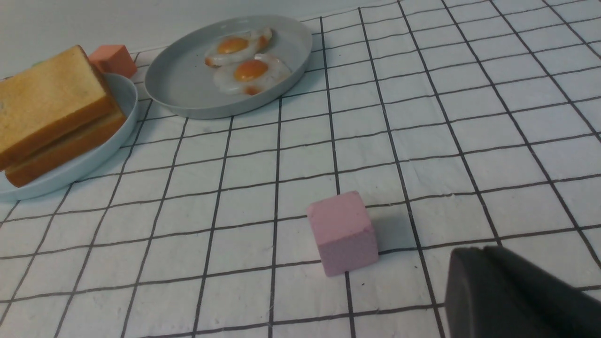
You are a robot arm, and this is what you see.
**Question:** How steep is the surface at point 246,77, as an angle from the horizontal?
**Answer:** 12 degrees

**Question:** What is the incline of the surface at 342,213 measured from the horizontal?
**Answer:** 2 degrees

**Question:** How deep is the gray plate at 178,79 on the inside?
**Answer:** 15 mm

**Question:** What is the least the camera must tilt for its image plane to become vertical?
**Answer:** 43 degrees

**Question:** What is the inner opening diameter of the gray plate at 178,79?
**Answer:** 169 mm

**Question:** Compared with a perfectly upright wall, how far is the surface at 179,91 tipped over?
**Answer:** 87 degrees

